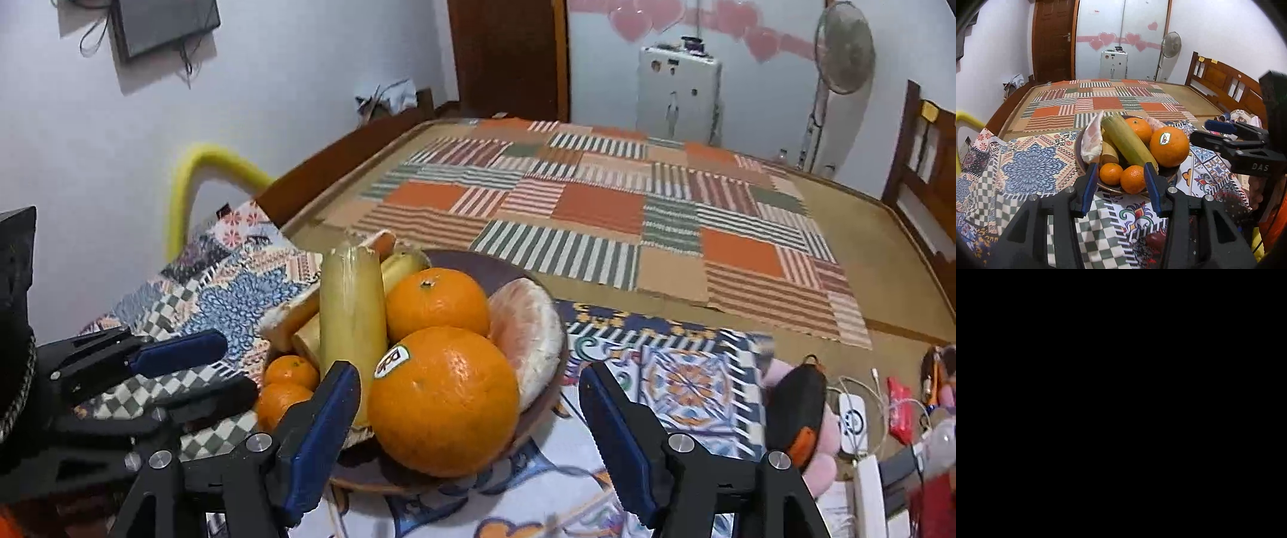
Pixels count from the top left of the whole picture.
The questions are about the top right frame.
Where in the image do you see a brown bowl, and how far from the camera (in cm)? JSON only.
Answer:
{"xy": [1171, 173], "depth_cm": 18.2}

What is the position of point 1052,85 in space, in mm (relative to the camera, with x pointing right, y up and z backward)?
(-658, 451, -1009)

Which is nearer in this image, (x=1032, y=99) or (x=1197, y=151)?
(x=1197, y=151)

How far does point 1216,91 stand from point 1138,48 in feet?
4.597

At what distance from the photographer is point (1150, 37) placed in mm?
1656

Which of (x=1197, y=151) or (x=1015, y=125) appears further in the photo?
(x=1015, y=125)

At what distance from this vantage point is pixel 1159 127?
25.3 centimetres

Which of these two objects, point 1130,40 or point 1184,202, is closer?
point 1184,202

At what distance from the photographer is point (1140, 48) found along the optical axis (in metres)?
1.760

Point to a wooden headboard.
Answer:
[1225,79]

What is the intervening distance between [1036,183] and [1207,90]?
1676mm

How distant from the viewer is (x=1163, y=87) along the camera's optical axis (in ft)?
4.053

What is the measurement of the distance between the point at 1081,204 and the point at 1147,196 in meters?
0.135

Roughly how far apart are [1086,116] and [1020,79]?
1.485m

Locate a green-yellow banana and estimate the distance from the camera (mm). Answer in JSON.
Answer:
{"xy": [1130, 143], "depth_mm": 176}

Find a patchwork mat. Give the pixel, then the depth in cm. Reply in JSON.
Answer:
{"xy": [1100, 103], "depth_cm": 78.4}

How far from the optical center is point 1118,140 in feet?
0.590

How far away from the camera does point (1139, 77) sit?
2.110 m

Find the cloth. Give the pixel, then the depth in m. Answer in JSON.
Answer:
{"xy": [1028, 166], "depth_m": 0.190}

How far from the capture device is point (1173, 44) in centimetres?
134.2

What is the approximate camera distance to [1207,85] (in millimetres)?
1187

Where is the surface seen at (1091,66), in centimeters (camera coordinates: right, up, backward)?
(-48.5, 107.0, -179.5)
